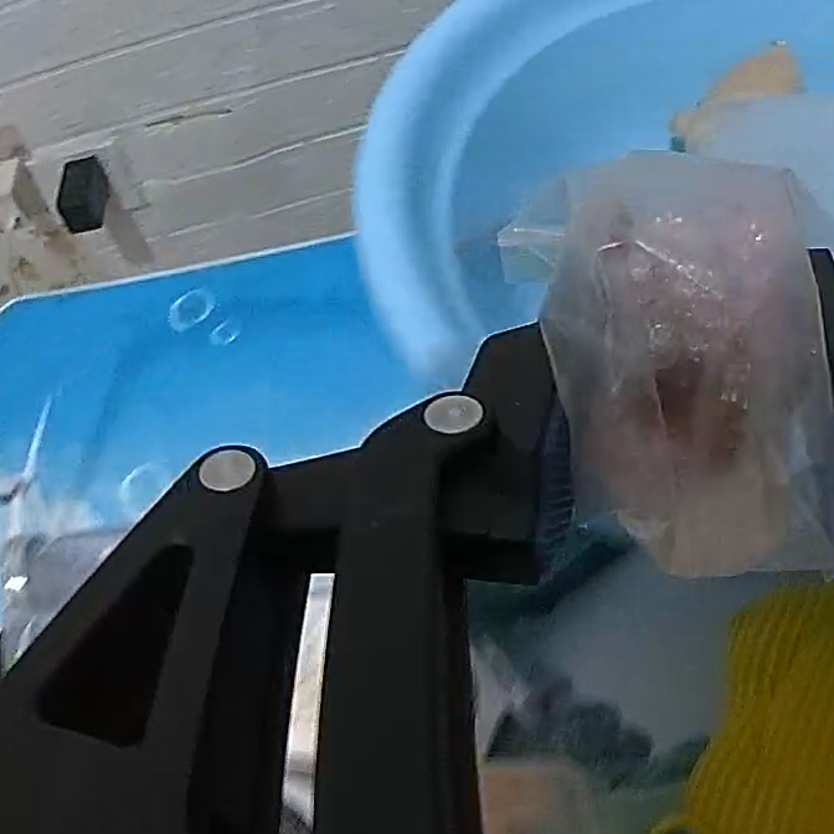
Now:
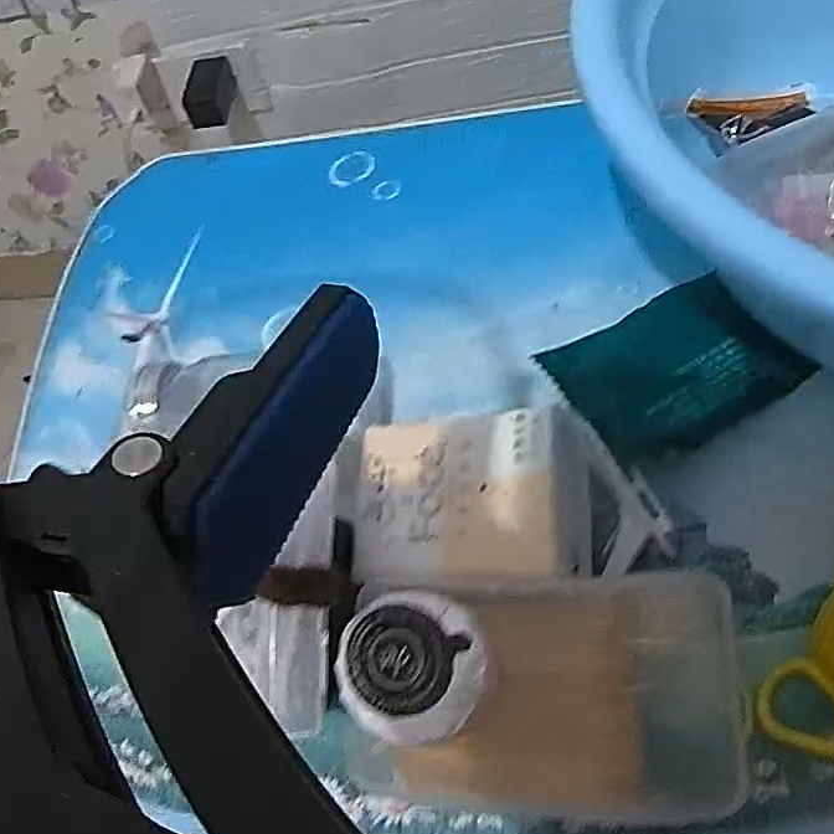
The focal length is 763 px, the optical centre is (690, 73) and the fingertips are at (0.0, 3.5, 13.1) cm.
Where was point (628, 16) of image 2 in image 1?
[426, 150]
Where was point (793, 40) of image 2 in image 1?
[632, 135]
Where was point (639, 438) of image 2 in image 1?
[490, 608]
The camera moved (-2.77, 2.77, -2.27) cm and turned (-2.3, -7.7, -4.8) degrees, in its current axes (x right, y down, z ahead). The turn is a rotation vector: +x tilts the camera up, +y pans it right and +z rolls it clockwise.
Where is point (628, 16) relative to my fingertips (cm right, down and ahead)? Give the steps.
In image 1: (426, 150)
Lens distortion: too large to triangulate
Depth by eye: about 23.3 cm
Right of the camera = (x - centre x) * depth / focal length = (628 - 690) * 23.3 / 763 = -1.9 cm
Down from the camera = (y - centre y) * depth / focal length = (16 - 73) * 23.3 / 763 = -1.7 cm
Offset = (right, down, depth) - fingertips = (-1.9, -1.7, 23.3) - (0.0, 3.5, 13.1) = (-1.9, -5.2, 10.2) cm
Would the fingertips close on that exact spot? no
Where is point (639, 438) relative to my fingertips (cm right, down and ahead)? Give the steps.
In image 1: (490, 608)
Lens distortion: too large to triangulate
Depth by eye: about 19.4 cm
Right of the camera: about -1.4 cm
Down from the camera: about 10.1 cm
Offset = (right, down, depth) - fingertips = (-1.4, 10.1, 19.4) - (0.0, 3.5, 13.1) = (-1.4, 6.6, 6.3) cm
Would the fingertips close on that exact spot? no
